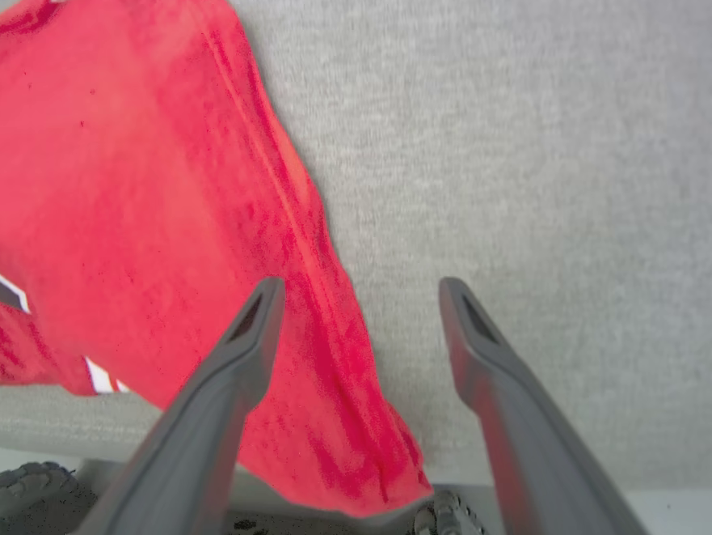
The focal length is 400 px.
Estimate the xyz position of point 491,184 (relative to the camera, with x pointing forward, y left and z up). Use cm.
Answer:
(14.4, -4.9, 3.1)

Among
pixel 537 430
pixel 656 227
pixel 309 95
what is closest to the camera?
pixel 537 430

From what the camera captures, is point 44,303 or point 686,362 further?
point 44,303

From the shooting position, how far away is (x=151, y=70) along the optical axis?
0.17 m

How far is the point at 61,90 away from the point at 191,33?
6.9 centimetres

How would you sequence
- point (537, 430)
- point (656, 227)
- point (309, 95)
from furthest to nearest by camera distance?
point (309, 95) > point (656, 227) > point (537, 430)

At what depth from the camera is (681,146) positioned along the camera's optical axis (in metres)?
0.13

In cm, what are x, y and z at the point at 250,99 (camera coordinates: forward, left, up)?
(16.3, 4.4, 7.0)

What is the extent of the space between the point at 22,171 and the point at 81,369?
0.09m

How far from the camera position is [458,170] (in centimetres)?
14.7

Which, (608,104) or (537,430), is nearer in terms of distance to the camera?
(537,430)

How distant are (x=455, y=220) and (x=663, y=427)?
10.5cm

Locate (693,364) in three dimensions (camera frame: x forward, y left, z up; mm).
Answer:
(134, -117, -34)

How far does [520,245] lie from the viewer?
141 millimetres

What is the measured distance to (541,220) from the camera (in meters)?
0.14

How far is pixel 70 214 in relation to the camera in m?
0.17

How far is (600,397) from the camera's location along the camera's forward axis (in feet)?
0.46

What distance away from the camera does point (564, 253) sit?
13.9cm

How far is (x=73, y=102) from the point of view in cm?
17.4

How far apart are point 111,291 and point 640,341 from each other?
0.21 m

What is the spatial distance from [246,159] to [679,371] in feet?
0.59

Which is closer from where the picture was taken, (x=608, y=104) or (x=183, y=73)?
(x=608, y=104)

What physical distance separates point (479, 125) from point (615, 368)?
0.331 ft
